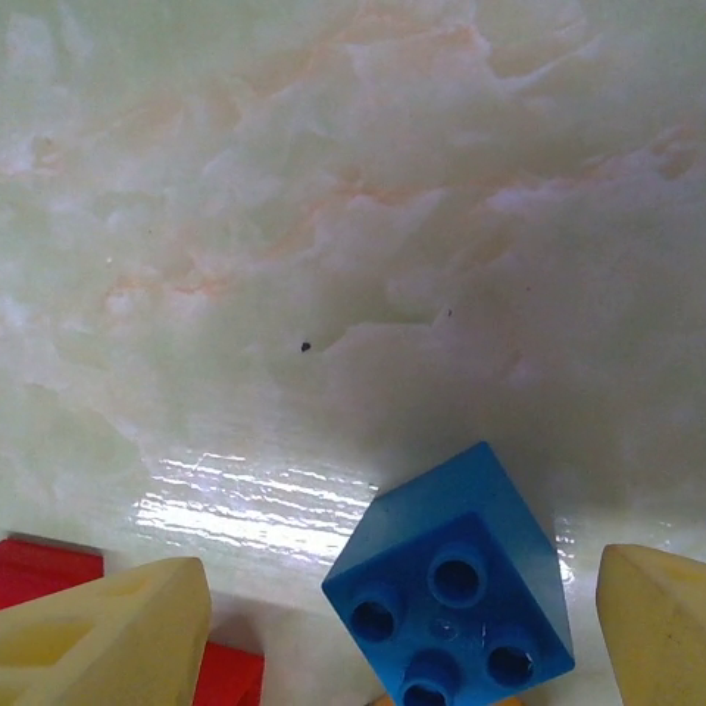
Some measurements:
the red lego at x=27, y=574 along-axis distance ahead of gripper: 1.6 in
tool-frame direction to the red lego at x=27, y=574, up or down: Down
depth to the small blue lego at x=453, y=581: 3.7 in
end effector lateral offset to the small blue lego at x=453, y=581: Right by 0.3 in
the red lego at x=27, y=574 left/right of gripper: Left
